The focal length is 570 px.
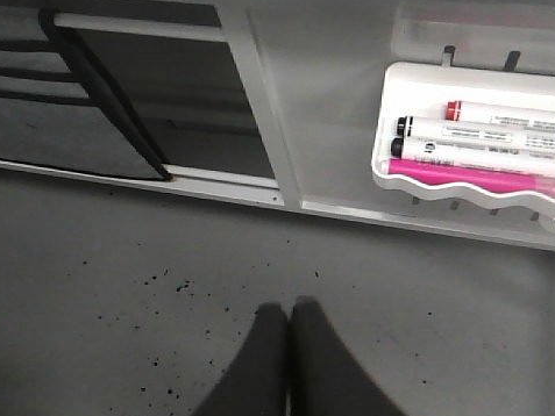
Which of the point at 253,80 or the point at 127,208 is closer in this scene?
the point at 253,80

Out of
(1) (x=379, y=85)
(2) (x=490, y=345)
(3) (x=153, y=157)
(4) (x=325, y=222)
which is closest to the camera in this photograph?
(1) (x=379, y=85)

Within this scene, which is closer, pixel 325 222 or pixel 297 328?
pixel 297 328

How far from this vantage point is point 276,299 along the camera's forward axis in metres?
1.040

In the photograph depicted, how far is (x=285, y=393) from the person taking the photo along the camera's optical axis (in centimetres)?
8.6

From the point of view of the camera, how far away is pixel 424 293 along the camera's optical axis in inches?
39.63

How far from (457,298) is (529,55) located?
2.336 ft

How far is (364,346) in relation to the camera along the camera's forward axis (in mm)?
990

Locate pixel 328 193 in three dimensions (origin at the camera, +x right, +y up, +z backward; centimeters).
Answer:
(5.6, 1.6, -62.1)

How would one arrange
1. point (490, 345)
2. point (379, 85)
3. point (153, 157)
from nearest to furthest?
point (379, 85) → point (153, 157) → point (490, 345)

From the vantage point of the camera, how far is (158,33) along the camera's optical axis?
1.335 feet

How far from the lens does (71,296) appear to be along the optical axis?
110.1 cm

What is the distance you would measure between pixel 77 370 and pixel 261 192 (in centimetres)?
59.8

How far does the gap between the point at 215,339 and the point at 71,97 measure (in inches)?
24.52

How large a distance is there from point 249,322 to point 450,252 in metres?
0.384

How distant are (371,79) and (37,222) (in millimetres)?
943

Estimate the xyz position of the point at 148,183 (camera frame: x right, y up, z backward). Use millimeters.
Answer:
(-154, 30, -685)

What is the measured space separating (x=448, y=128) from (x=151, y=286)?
2.673 feet

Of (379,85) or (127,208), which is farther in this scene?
(127,208)

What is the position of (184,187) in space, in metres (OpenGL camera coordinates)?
(-0.111, 0.024, -0.684)

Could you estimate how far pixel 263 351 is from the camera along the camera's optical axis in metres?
0.092

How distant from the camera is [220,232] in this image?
109.7 cm

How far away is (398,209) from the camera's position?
62.4cm
